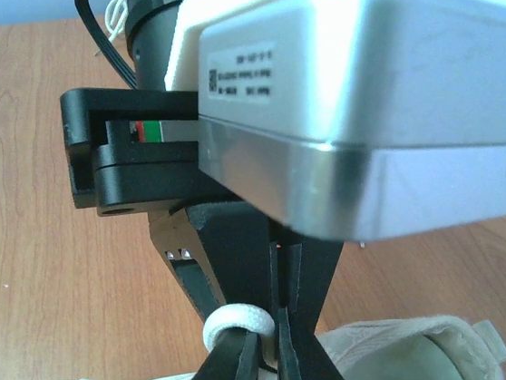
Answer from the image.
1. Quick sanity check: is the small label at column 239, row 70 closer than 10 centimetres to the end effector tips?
yes
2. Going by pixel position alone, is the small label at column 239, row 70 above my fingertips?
yes
